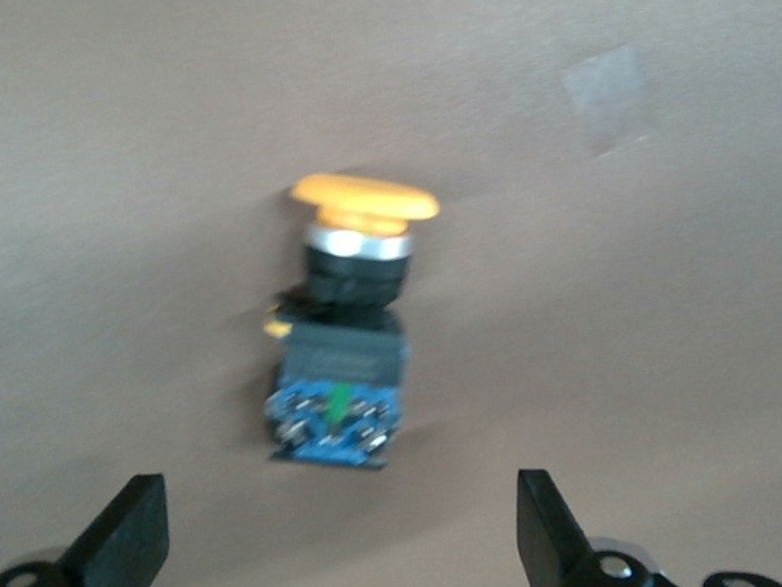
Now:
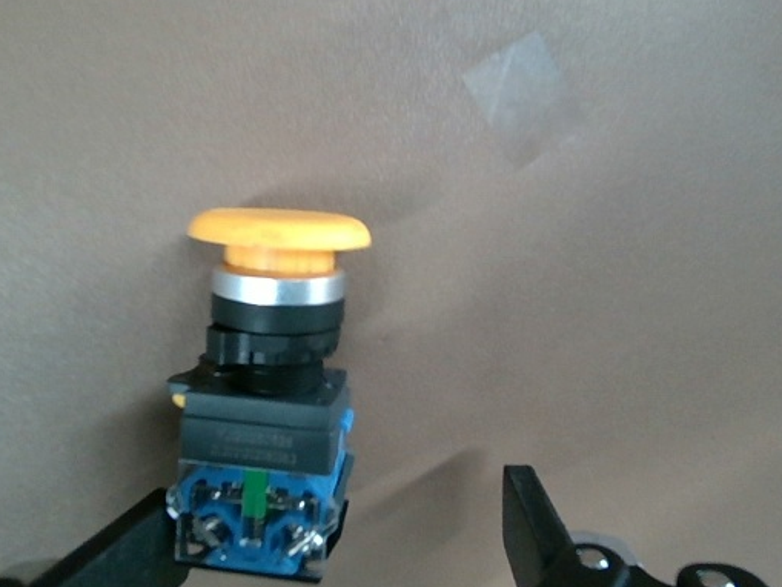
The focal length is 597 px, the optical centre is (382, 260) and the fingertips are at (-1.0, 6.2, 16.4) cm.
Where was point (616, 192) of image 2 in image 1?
[671, 190]
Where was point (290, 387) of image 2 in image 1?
[365, 322]
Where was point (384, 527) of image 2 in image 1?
[420, 451]
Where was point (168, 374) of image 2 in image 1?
[264, 305]
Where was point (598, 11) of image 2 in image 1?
[683, 36]
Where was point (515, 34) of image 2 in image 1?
[612, 44]
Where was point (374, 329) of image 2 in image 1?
[429, 291]
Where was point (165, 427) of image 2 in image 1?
[259, 349]
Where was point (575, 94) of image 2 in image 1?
[651, 102]
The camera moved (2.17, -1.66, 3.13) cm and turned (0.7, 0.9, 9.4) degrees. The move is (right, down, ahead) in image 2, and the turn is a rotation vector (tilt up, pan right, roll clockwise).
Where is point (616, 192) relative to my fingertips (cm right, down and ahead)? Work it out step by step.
Match in image 1: (671, 190)
Lens distortion: small
Without the rotation = (671, 190) rotated by (-0.7, -0.9, -9.4) degrees = (645, 153)
Parallax in y = 153 − 192 = -39 px
Pixels from centre = 153 − 260 = -107 px
Depth = (focal length × move down − pixels from centre × move ahead) ÷ parallax = (597 × (-1.66) − (-107) × 3.13) ÷ (-39) = (-991.02 − (-334.91)) ÷ (-39) = -656.11 ÷ (-39) = 16.8 cm
Right of the camera = (x − centre x) × depth ÷ focal length = (616 − 382) × 16.8 ÷ 597 = 6.6 cm
Down from the camera = (y − centre y) × depth ÷ focal length = (192 − 260) × 16.8 ÷ 597 = -1.9 cm
From the fingertips = (right, down, depth) − fingertips = (6.6, -1.9, 16.8) − (-1.0, 6.2, 16.4) = (7.6, -8.1, 0.4) cm
Between the fingers? no
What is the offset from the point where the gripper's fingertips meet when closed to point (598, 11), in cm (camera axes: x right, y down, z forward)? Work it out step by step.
Match in image 1: (683, 36)
Lens distortion: small
Without the rotation = (683, 36) rotated by (-0.7, -0.9, -9.4) degrees = (631, 1)
Parallax in x = 631 − 598 = 33 px
Pixels from centre = 631 − 382 = 249 px
Depth = (focal length × move right − pixels from centre × move ahead) ÷ parallax = (597 × 2.17 − 249 × 3.13) ÷ 33 = (1295.49 − 779.37) ÷ 33 = 516.12 ÷ 33 = 15.6 cm
Right of the camera = (x − centre x) × depth ÷ focal length = (598 − 382) × 15.6 ÷ 597 = 5.6 cm
Down from the camera = (y − centre y) × depth ÷ focal length = (11 − 260) × 15.6 ÷ 597 = -6.5 cm
From the fingertips = (right, down, depth) − fingertips = (5.6, -6.5, 15.6) − (-1.0, 6.2, 16.4) = (6.6, -12.7, -0.8) cm
Between the fingers? no
